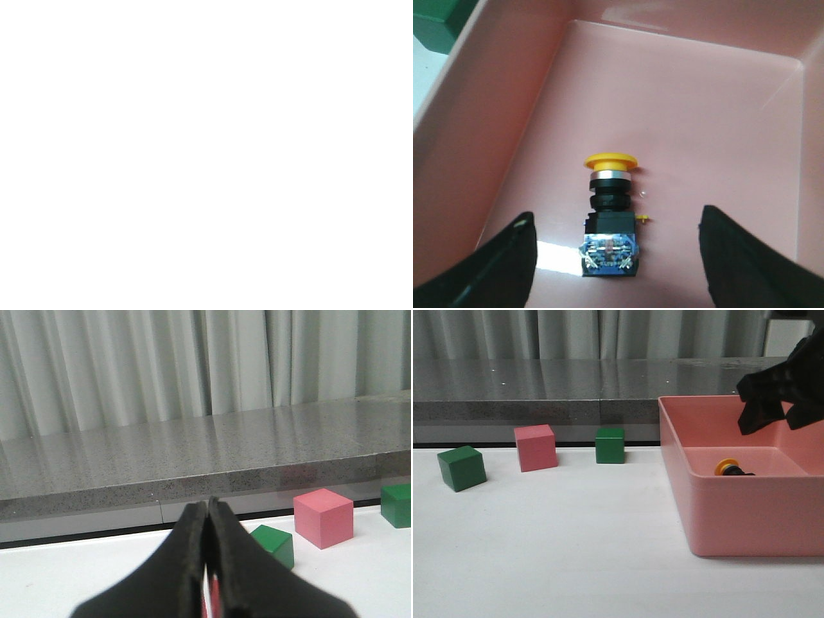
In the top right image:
Next, the distance between the button at pixel (609, 214) and the pink bin at pixel (510, 108). In cm, please. Leave out the unit.
=> 10.8
Quick sanity check: the button at pixel (609, 214) more than 12 cm out from the camera? Yes or no?
=> Yes
If I'm looking through this camera, how far away is the point at (716, 139) (cm)? Leave out the unit.
=> 25.9
Where along the depth axis is the pink bin at pixel (510, 108), counting from the camera (cm)? Leave out the unit.
=> 23.6
Which one is closer to the lens, the point at (589, 13) or the point at (518, 257), in this image?
=> point at (518, 257)
Please verify whether the lens is less than 14 cm from the point at (433, 192). Yes or no?
=> No
distance from camera to the point at (805, 53) (cm)? Leave out the unit.
=> 26.8
Next, the distance between the point at (517, 205) and the point at (433, 192). In cm, please. Leave out the unit.
=> 7.2
